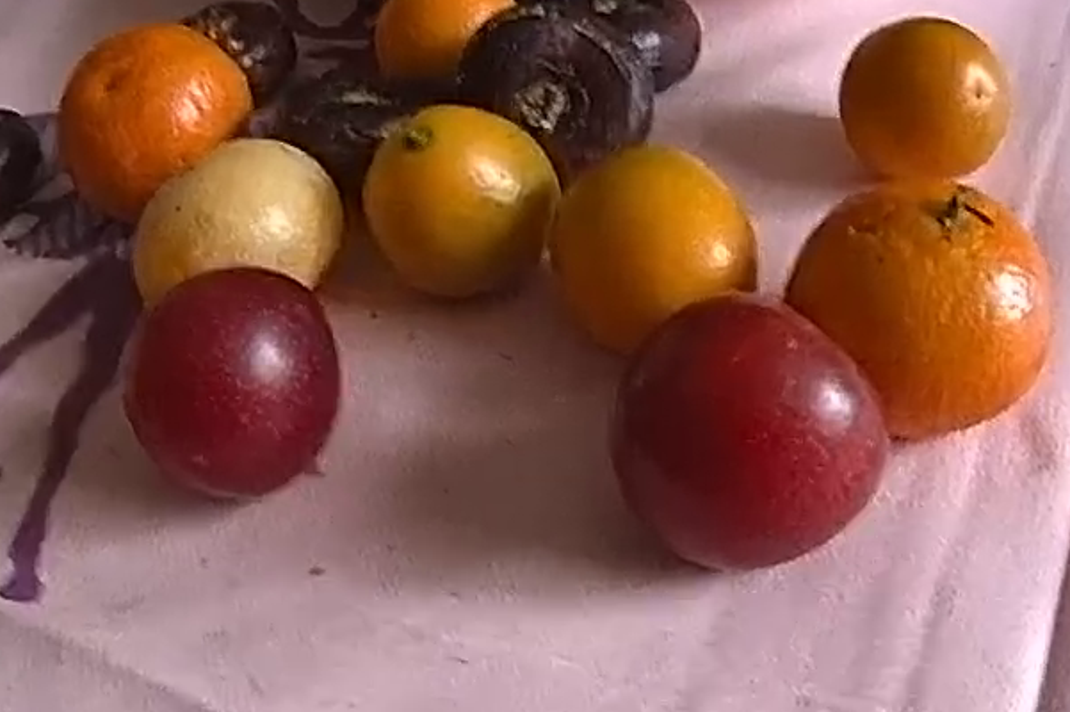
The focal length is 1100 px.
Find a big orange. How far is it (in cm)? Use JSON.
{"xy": [930, 282], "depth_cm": 16.2}
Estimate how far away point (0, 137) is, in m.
0.235
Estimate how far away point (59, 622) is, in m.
0.167
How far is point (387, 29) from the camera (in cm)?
23.9
